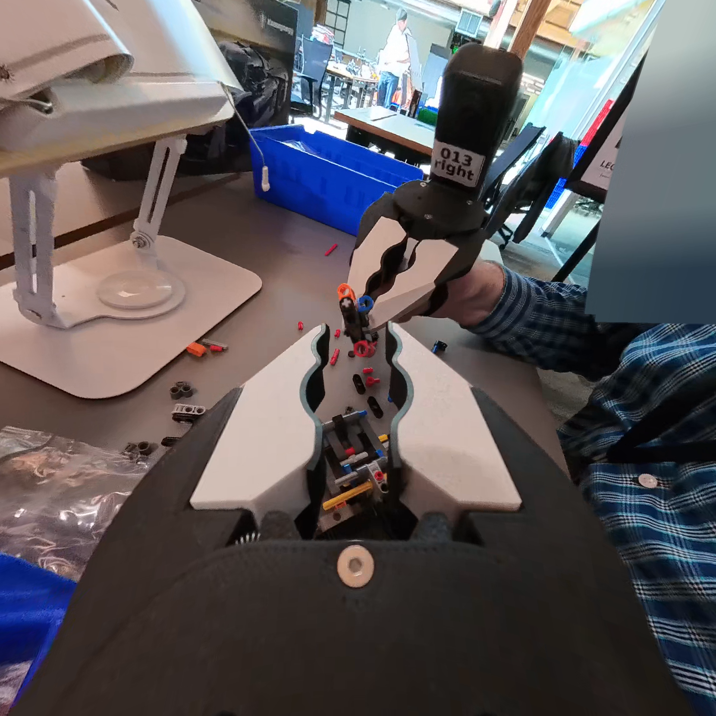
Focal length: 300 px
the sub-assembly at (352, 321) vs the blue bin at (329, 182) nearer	the sub-assembly
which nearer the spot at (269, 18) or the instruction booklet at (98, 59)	the instruction booklet at (98, 59)
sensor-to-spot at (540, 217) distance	163.6 inches
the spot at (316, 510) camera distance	8.1 inches
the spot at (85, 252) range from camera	13.1 inches
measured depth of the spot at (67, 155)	5.9 inches
